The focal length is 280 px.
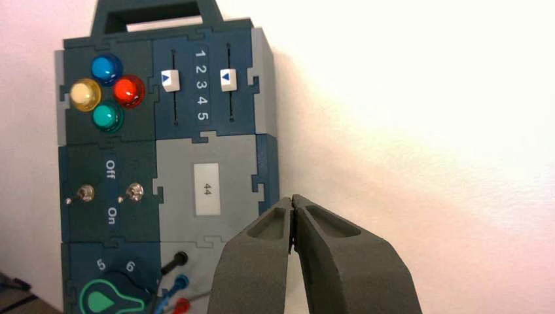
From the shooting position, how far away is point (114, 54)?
0.909ft

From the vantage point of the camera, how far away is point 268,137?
260 millimetres

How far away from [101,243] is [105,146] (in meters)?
0.098

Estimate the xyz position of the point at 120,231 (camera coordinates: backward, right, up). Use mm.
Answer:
(-275, -152, -73)

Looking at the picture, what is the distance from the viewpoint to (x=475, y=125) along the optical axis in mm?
314

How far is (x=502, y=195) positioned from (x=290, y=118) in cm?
25.6

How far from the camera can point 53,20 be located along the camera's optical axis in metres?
0.388

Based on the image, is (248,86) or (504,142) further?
(504,142)

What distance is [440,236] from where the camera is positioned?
0.317 metres

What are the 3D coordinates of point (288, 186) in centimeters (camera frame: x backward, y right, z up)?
(-34.0, 1.8, -3.4)

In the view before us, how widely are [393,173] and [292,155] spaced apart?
4.69 inches

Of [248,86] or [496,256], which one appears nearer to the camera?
[248,86]

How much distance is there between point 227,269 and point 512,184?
1.202 ft

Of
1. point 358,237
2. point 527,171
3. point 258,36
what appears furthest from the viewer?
point 527,171

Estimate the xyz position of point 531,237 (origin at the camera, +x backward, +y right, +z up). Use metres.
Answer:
(-0.305, 0.285, -0.088)

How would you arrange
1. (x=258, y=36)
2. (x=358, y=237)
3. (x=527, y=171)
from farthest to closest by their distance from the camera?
(x=527, y=171), (x=258, y=36), (x=358, y=237)

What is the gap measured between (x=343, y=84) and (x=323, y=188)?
0.128 m

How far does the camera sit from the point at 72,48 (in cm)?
28.3

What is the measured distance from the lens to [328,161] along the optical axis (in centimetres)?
33.5

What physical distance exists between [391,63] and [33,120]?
1.600ft

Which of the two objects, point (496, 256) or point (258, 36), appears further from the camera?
point (496, 256)

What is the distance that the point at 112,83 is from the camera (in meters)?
0.275

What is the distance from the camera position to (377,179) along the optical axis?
12.86 inches
